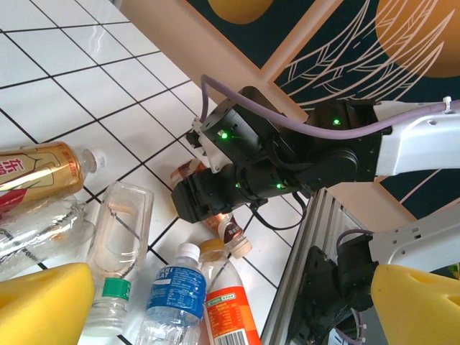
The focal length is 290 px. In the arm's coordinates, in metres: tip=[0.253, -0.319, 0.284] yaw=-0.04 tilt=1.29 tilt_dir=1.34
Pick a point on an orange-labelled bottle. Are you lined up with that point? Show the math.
Orange-labelled bottle: at (231, 325)
Spot straight below the gripper: below the image
Error right in the image ≈ 0.143 m
Error up in the image ≈ 0.060 m
Image right, in the arm's axes = (cos(yaw), sin(yaw)) = (cos(-0.04), sin(-0.04)) = (0.999, -0.040)
Image up, in the arm's axes = (-sin(yaw), cos(yaw)) = (0.040, 0.999)
Move = error right × image right + error up × image up = 0.143 × (0.999, -0.040) + 0.060 × (0.040, 0.999) = (0.145, 0.054) m
Target = tip + move = (0.253, -0.319) + (0.145, 0.054) = (0.398, -0.265) m
Length of the move = √(0.145² + 0.054²) = 0.155 m
Lined up (within 0.02 m)? 0.155 ≥ 0.02, so no
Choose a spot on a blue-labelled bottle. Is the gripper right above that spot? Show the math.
Blue-labelled bottle: at (173, 319)
Spot straight below the gripper: below the image
Error right in the image ≈ 0.080 m
Error up in the image ≈ 0.059 m
Image right, in the arm's axes = (cos(yaw), sin(yaw)) = (cos(-0.04), sin(-0.04)) = (0.999, -0.040)
Image up, in the arm's axes = (-sin(yaw), cos(yaw)) = (0.040, 0.999)
Move = error right × image right + error up × image up = 0.080 × (0.999, -0.040) + 0.059 × (0.040, 0.999) = (0.082, 0.056) m
Target = tip + move = (0.253, -0.319) + (0.082, 0.056) = (0.335, -0.263) m
Length of the move = √(0.082² + 0.056²) = 0.099 m
Lined up (within 0.02 m)? 0.099 ≥ 0.02, so no
